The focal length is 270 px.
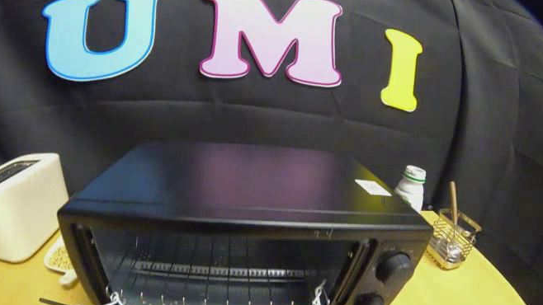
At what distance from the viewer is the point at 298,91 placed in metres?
0.68

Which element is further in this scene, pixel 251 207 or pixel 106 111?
pixel 106 111

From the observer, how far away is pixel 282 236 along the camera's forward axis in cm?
17.8

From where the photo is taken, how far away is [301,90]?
0.68 m

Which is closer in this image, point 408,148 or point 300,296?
point 300,296

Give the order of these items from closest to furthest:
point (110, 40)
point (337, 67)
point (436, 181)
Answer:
1. point (110, 40)
2. point (337, 67)
3. point (436, 181)

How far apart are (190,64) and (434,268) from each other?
0.71 m

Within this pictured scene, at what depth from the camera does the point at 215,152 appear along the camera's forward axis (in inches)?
13.43

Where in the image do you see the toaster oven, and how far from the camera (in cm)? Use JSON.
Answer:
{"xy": [239, 230], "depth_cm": 17.2}

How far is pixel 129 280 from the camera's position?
24.1 centimetres

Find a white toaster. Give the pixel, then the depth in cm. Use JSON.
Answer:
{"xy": [16, 205], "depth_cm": 26.6}

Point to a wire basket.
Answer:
(451, 240)

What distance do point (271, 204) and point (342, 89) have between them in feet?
1.96

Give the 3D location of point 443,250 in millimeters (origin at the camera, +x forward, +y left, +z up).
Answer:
(438, -365, -196)

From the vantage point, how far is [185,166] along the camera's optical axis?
0.27 meters

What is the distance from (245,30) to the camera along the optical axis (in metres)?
0.60

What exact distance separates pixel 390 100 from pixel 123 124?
74.1 centimetres

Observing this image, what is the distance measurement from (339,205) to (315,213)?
31mm

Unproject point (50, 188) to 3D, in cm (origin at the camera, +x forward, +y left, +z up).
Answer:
(36.8, 39.5, -5.3)

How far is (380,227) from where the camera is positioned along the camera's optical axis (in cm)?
19.6
